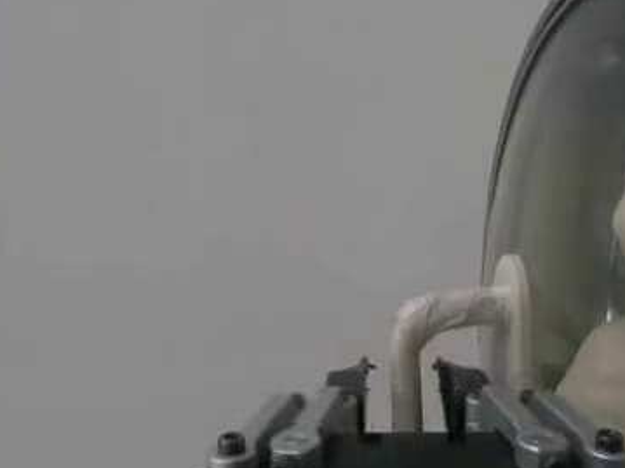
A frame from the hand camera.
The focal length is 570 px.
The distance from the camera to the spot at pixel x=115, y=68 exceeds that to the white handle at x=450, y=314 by 33.0 cm.
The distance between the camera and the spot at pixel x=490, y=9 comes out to 51.8 cm.
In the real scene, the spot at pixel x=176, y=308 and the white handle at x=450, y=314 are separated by 36.6 cm, point to point.
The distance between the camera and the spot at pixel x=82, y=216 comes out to 53.0 cm.
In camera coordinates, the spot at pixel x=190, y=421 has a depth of 52.0 cm.
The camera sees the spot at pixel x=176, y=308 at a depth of 52.5 cm.
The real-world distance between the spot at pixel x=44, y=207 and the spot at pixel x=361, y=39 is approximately 32.0 cm.
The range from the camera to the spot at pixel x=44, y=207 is 52.9 cm.
